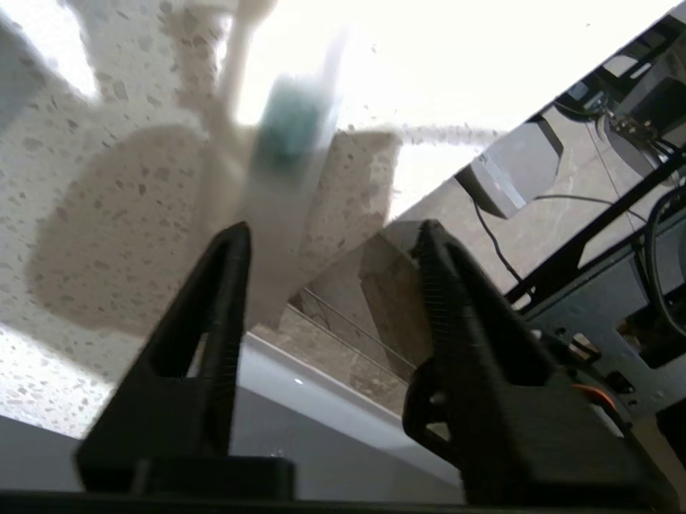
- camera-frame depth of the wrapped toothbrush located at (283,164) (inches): 5.7
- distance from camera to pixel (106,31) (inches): 4.5
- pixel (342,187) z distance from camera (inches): 6.3
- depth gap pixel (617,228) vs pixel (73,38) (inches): 6.7
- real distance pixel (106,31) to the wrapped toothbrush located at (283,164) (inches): 2.3
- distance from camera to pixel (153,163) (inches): 5.4
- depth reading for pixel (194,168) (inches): 5.6
